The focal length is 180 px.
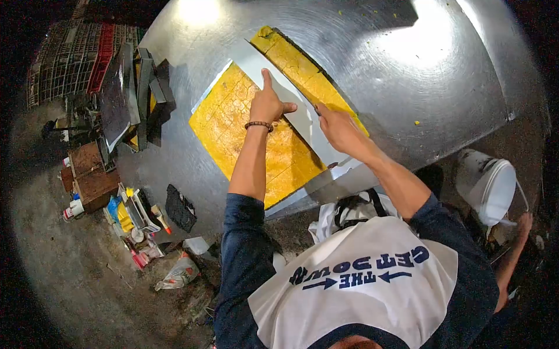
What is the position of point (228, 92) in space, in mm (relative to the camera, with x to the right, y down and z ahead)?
(-153, -246, 485)

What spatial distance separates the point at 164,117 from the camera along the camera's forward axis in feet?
2.076

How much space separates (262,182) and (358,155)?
19.3 cm

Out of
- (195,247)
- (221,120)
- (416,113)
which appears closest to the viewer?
(416,113)

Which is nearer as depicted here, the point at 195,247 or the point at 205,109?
the point at 205,109

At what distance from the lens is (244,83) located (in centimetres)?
45.8

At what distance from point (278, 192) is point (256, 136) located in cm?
24.4

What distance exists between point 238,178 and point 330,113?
220 millimetres

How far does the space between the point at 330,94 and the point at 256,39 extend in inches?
10.33

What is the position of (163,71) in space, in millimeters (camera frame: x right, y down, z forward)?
(-502, -442, 556)

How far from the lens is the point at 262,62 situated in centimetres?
40.4

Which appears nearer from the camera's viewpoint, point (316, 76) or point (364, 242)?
point (364, 242)

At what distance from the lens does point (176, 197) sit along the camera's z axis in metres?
0.810

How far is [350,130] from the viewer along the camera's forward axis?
309mm

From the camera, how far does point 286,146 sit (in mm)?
485

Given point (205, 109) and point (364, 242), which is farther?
point (205, 109)

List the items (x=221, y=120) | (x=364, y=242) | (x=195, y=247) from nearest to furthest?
(x=364, y=242)
(x=221, y=120)
(x=195, y=247)

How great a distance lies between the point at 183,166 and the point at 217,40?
53.7 centimetres

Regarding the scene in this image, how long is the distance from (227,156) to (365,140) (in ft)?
1.382

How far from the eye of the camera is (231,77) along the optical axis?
46.5 cm

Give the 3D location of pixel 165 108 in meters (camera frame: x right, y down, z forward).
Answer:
(-0.485, -0.278, 0.612)

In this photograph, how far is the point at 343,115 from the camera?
0.325 metres

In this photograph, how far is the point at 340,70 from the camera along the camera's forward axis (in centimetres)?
39.1
